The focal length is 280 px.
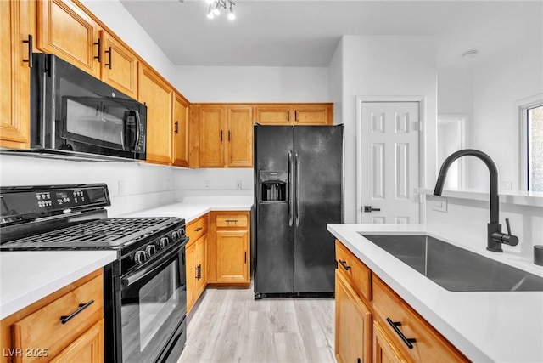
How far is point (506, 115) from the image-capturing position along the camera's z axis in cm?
349

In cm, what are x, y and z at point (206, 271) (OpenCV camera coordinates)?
(-69, 95, 297)

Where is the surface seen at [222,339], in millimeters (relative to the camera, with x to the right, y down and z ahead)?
(-368, 1192, 2121)

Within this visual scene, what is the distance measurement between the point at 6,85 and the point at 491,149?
4732mm

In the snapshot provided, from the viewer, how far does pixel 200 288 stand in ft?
8.91

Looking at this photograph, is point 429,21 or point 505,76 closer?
point 429,21

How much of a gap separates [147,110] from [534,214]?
2.38 meters

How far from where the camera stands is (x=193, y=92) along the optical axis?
368cm

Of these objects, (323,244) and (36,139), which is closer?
(36,139)

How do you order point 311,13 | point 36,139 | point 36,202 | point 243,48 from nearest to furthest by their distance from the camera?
1. point 36,139
2. point 36,202
3. point 311,13
4. point 243,48

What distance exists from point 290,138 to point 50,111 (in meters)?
1.94

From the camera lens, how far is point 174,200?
3688 millimetres

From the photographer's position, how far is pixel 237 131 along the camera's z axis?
3457 mm

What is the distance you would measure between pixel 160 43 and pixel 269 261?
2.61 metres

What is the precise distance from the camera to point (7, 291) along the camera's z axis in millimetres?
756

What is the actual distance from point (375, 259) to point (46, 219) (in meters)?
1.63

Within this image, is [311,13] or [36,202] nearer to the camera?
[36,202]

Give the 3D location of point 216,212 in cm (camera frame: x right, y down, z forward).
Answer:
(-59, 33, 302)

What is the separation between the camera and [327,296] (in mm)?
2857

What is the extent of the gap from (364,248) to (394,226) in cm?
61

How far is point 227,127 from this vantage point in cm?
346

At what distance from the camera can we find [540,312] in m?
0.61

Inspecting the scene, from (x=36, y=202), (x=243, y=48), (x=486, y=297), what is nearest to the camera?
(x=486, y=297)
